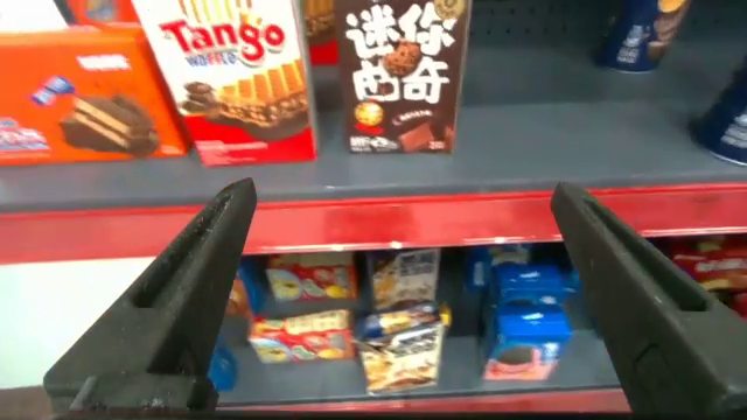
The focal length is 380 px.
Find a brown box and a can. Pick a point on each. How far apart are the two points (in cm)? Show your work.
Brown box: pixel (400, 35), depth ≈ 26.1 cm
Can: pixel (647, 22), depth ≈ 38.9 cm
Difference across the image ≈ 27.6 cm
Depth difference = 38.9 − 26.1 = 12.8 cm
Distance = √(difference across the image² + depth difference²) = √(27.6² + 12.8²) = 30.4 cm
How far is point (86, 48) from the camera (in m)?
0.27
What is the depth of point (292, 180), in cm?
30.1
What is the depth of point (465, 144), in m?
0.33
